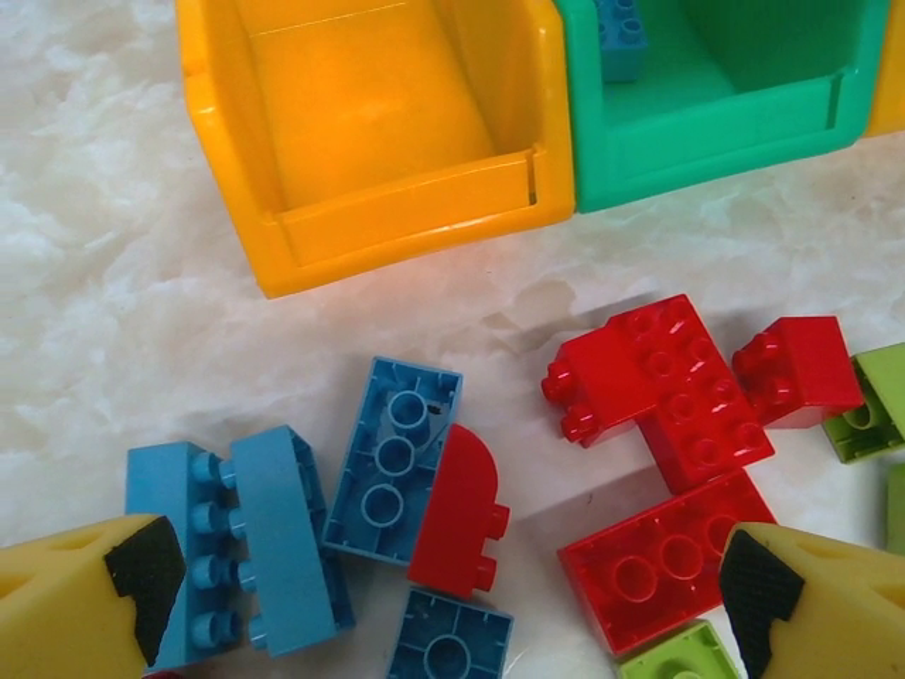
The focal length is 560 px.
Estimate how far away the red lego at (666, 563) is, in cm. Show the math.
Actual size: about 6.5 cm
Edges: (582, 606), (769, 512)
Size in the image = sqrt((769 - 582)^2 + (606 - 512)^2) = 209 px
Depth = focal length * actual size / size in the image = 560 * 6.5 / 209 = 17.4 cm
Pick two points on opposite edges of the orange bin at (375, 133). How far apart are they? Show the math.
Actual size: about 12.1 cm
Edges: (205, 150), (569, 123)
Size in the image = sqrt((569 - 205)^2 + (150 - 123)^2) = 365 px
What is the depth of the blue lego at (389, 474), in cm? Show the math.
Actual size: about 6.3 cm
Edges: (366, 554), (420, 367)
Size in the image = sqrt((420 - 366)^2 + (554 - 367)^2) = 195 px
Depth = focal length * actual size / size in the image = 560 * 6.3 / 195 = 18.1 cm
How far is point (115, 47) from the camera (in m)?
0.29
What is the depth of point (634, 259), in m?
0.23
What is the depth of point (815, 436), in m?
0.20
